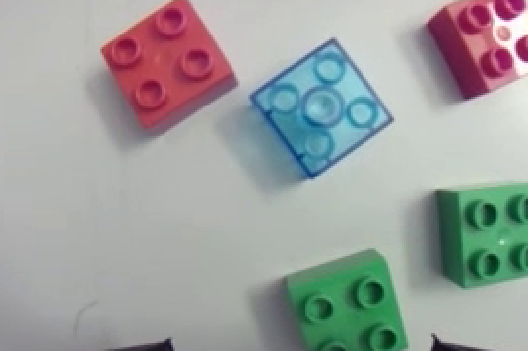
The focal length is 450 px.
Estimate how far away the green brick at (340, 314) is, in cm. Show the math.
True size ~ 3.0 cm
Endpoints: (300, 327), (394, 297)
Size in the image = sqrt((394 - 300)**2 + (327 - 297)**2) = 99 px
Distance from the camera = focal length * true size / size in the image = 450 * 3.0 / 99 = 13.6 cm
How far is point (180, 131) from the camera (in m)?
0.144
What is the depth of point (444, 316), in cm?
15.8
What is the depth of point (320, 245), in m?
0.152
